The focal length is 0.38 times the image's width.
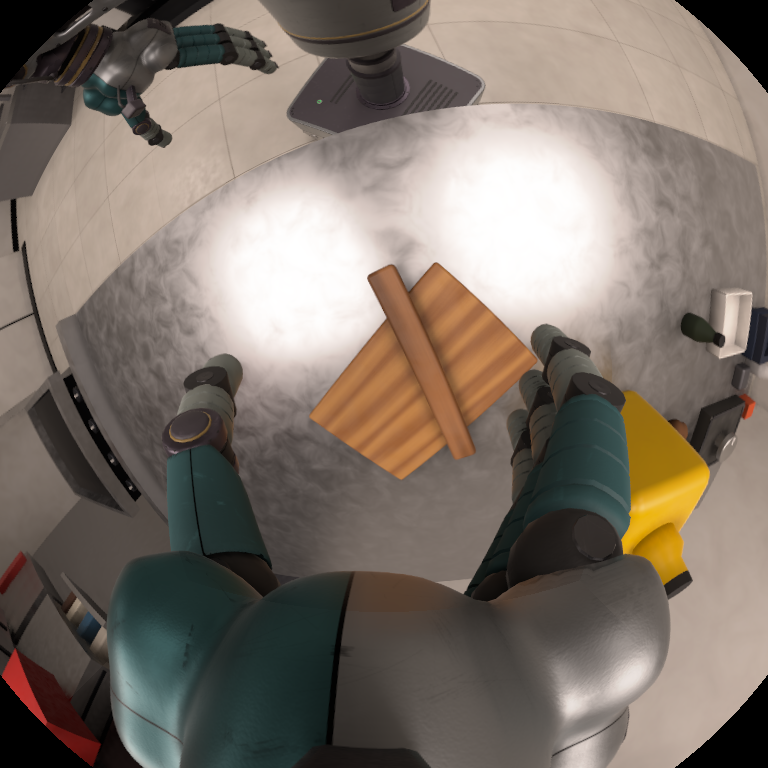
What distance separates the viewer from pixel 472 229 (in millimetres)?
410

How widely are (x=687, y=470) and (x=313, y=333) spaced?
0.69 m

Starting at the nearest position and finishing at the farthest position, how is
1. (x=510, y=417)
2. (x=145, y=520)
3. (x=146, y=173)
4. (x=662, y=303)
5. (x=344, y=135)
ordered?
(x=510, y=417) → (x=344, y=135) → (x=662, y=303) → (x=146, y=173) → (x=145, y=520)

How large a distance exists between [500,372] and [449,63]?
3.938ft

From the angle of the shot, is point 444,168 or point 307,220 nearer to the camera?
point 444,168

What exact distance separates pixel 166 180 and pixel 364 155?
5.705 feet

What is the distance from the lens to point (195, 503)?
82 millimetres

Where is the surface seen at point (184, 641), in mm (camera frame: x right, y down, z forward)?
(-37, 48, 29)

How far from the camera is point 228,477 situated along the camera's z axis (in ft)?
0.34

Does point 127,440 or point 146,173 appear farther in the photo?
point 146,173

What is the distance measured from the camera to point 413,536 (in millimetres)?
762

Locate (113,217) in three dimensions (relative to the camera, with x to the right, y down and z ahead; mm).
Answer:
(-2003, -1233, 1214)

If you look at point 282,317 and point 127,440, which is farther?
point 127,440

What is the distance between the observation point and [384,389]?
21.44 inches

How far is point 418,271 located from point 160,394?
75.8 centimetres

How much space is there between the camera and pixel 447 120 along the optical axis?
32.6cm

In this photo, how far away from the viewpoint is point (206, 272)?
19.34 inches

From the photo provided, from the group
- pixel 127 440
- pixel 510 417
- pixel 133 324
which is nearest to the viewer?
pixel 510 417

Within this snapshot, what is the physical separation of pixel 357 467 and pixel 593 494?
2.097 feet

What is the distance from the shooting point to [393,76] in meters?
0.54

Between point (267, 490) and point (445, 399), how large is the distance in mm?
580

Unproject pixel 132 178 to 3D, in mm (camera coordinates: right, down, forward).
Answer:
(-1731, -1415, 1086)

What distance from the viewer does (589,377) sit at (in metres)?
0.11
